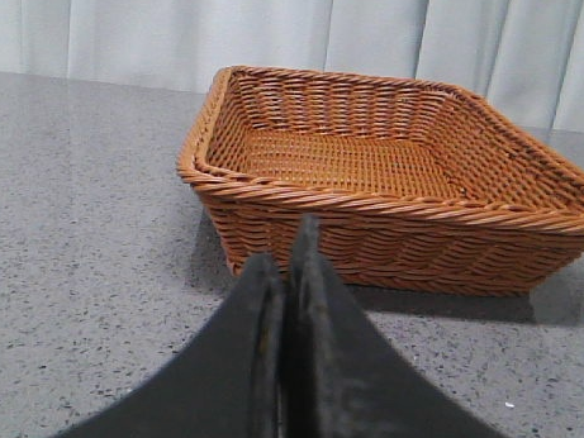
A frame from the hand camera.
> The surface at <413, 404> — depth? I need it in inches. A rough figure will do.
approx. 3 inches
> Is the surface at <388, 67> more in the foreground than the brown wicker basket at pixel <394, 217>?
no
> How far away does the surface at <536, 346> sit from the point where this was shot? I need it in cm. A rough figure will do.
approx. 32 centimeters
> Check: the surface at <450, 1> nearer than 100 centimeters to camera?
yes
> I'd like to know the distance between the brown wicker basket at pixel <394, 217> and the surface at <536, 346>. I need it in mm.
approx. 99 millimeters
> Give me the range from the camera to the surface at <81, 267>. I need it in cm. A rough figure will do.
approx. 34 centimeters
